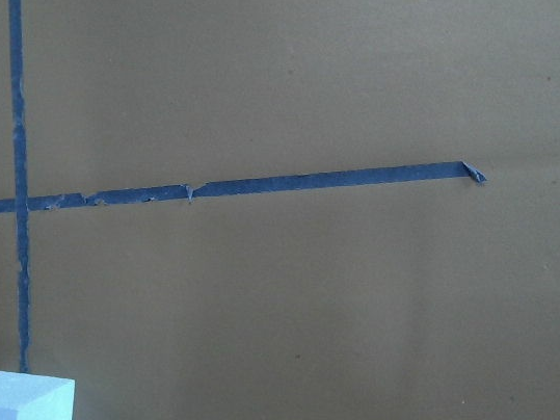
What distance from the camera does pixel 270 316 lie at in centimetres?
31.6

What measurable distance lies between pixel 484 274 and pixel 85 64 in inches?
12.07

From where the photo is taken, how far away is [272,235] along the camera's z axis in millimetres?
319

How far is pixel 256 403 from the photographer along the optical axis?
1.028ft

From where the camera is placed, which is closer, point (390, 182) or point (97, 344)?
point (390, 182)

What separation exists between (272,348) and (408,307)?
0.09 meters

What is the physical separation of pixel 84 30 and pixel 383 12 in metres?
0.21

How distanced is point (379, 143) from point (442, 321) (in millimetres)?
119

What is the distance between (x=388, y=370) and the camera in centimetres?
30.4

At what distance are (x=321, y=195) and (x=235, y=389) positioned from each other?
5.49 inches

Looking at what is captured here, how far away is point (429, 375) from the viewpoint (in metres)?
0.30

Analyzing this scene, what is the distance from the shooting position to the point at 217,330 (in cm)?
32.0

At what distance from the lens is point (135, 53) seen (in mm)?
339

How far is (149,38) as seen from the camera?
0.34 m

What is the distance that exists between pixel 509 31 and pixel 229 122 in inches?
7.42

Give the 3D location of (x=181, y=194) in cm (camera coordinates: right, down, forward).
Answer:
(-6.8, -1.0, 32.8)

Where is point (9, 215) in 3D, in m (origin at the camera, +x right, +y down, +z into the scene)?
(-0.197, 0.004, 0.346)

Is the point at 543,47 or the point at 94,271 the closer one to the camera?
the point at 543,47

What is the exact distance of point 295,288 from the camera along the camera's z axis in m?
0.31

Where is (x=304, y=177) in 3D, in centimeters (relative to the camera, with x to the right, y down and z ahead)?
(1.6, -2.2, 31.8)

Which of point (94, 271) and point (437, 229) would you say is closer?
point (437, 229)
